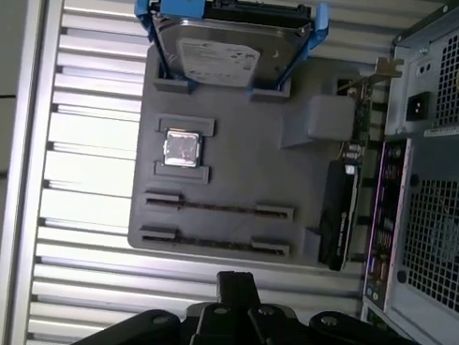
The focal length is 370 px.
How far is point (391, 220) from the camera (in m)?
0.337
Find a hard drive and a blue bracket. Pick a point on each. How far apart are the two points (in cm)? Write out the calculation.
Hard drive: pixel (224, 40), depth ≈ 24.8 cm
Blue bracket: pixel (319, 33), depth ≈ 22.1 cm
Offset across the image ≈ 5.6 cm
Depth offset = 24.8 − 22.1 = 2.7 cm
Total distance = √(offset across the image² + depth offset²) = √(5.6² + 2.7²) = 6.2 cm
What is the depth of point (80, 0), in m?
0.377
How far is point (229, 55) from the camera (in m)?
0.276
